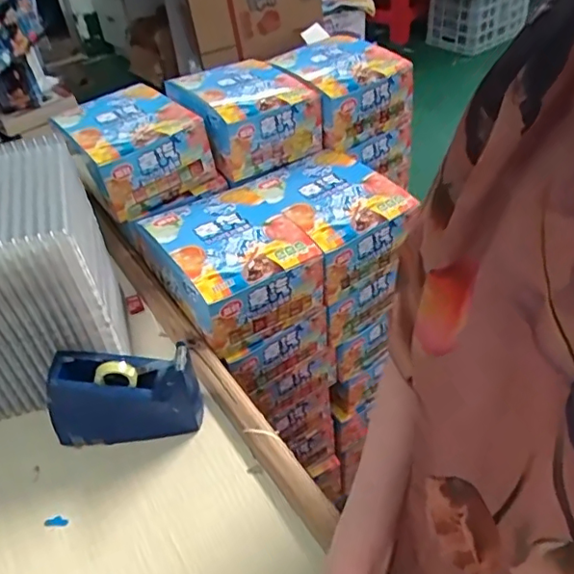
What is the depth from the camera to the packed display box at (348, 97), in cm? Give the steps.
Edge pixels: (269, 61), (411, 118)
Actual size parallel to the image plane: about 23.6 cm
Size in the image = sqrt((411 - 269)^2 + (118 - 61)^2) = 153 px
Focal length: about 550 px
Distance from the camera = focal length * actual size / size in the image = 550 * 23.6 / 153 = 84.8 cm
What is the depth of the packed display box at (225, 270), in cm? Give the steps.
Edge pixels: (190, 201), (286, 326)
Actual size parallel to the image plane: about 19.9 cm
Size in the image = sqrt((286 - 190)^2 + (326 - 201)^2) = 158 px
Distance from the camera = focal length * actual size / size in the image = 550 * 19.9 / 158 = 69.3 cm
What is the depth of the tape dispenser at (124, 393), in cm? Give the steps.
Edge pixels: (46, 402), (200, 390)
Actual size parallel to the image plane: about 14.8 cm
Size in the image = sqrt((200 - 46)^2 + (402 - 390)^2) = 154 px
Distance from the camera = focal length * actual size / size in the image = 550 * 14.8 / 154 = 52.9 cm
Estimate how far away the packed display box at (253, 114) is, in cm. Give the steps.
Edge pixels: (165, 82), (321, 148)
Actual size parallel to the image plane: about 25.0 cm
Size in the image = sqrt((321 - 165)^2 + (148 - 82)^2) = 169 px
Distance from the camera = focal length * actual size / size in the image = 550 * 25.0 / 169 = 81.4 cm
